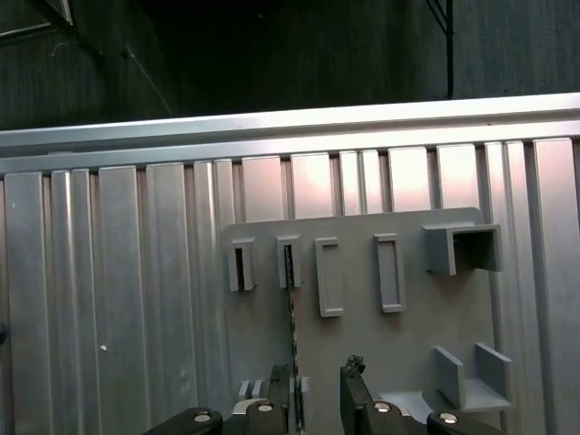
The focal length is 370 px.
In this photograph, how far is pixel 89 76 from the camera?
3.714ft

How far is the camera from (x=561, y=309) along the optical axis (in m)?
0.290

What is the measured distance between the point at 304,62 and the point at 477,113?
3.033 ft

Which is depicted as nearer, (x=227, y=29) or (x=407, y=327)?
(x=407, y=327)

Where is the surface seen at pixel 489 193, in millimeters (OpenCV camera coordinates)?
(162, -20, 295)

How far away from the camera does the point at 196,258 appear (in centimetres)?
29.2

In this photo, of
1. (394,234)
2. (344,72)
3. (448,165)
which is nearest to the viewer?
(394,234)

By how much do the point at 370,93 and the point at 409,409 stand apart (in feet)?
3.341

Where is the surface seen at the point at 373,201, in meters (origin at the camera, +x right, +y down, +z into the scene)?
(0.067, -0.013, 0.294)

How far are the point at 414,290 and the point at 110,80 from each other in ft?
3.856

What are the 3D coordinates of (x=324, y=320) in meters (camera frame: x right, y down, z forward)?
(0.027, 0.081, 0.283)

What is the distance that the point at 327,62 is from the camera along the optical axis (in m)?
1.126

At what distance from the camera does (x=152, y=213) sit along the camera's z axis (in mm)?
294

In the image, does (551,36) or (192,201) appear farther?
(551,36)

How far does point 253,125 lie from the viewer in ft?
0.971

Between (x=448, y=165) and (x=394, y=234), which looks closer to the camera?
(x=394, y=234)

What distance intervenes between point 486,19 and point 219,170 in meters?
1.233

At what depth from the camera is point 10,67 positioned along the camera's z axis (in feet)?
3.754

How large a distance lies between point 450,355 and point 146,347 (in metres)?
0.233

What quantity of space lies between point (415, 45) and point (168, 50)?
0.767 meters

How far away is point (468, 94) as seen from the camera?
1.124 m

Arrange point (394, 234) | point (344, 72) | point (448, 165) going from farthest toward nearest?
point (344, 72)
point (448, 165)
point (394, 234)

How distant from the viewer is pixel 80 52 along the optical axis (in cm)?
113.5
